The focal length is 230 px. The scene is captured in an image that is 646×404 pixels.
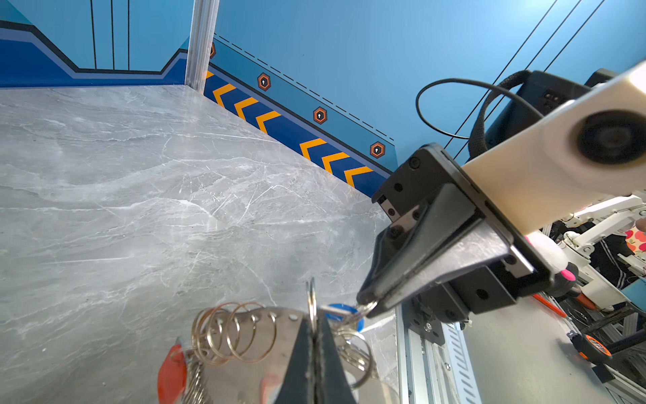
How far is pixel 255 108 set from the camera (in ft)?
2.379

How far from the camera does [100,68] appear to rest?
1.632ft

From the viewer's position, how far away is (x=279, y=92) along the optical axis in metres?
0.685

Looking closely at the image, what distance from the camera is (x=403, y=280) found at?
0.104 meters

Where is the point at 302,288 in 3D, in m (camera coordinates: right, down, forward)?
(-0.017, 0.120, 0.323)

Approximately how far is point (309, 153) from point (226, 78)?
13.43 inches

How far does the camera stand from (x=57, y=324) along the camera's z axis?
18.9 cm

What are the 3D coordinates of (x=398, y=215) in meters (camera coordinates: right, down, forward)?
(0.066, 0.013, 0.178)

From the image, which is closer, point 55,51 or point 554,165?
point 554,165

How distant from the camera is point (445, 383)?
31.2cm

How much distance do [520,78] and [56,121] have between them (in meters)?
0.586

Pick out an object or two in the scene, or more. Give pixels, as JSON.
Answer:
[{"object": "blue tag", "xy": [341, 310]}, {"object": "red tag", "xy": [169, 370]}, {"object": "keyring", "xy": [251, 336]}, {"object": "split ring", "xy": [311, 300]}]

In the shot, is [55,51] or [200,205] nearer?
[200,205]

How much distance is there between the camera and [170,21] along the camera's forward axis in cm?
58.7

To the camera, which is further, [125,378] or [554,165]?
[125,378]

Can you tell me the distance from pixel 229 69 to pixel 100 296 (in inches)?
26.52

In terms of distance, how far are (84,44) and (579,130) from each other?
721mm

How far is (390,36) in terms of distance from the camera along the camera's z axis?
56.1 centimetres
